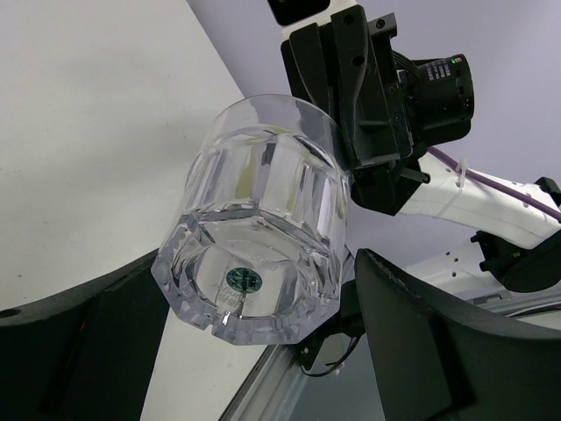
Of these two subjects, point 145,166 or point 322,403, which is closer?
point 145,166

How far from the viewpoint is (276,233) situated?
11.2 centimetres

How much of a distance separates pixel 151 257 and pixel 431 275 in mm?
464

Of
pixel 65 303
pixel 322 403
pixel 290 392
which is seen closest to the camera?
pixel 65 303

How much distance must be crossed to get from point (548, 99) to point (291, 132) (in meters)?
0.712

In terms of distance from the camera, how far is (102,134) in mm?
480

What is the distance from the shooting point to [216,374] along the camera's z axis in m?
0.470

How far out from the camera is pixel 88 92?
488 mm

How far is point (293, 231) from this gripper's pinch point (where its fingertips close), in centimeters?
4.1

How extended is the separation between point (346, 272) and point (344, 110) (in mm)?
739

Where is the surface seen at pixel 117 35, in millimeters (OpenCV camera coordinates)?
(-275, -301, 578)

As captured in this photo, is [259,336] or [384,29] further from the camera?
[384,29]

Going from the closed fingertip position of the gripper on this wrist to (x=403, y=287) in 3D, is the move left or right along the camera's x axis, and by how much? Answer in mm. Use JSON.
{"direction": "right", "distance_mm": 41}

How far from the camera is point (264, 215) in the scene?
108 mm

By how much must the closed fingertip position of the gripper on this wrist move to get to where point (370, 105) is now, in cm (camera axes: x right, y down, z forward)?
(6.3, -8.5, 6.5)

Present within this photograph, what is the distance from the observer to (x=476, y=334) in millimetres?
60

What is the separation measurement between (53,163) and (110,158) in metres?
0.076

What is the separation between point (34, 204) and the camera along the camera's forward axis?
37.6cm

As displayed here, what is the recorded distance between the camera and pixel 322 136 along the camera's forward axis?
0.155 m

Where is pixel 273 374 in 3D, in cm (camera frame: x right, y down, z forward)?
(-0.9, 25.8, 54.7)

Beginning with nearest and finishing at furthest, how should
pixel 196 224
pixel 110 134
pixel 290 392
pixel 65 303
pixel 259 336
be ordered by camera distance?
pixel 65 303, pixel 196 224, pixel 259 336, pixel 110 134, pixel 290 392

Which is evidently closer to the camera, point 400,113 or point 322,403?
point 400,113

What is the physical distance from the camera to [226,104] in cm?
75.2

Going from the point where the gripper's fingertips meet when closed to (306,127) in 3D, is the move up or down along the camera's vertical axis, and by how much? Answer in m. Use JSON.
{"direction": "up", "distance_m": 0.055}

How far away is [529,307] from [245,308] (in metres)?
0.815

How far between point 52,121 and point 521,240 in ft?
1.942

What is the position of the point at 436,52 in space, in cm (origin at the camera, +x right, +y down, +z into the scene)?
(31.0, -31.7, 67.1)
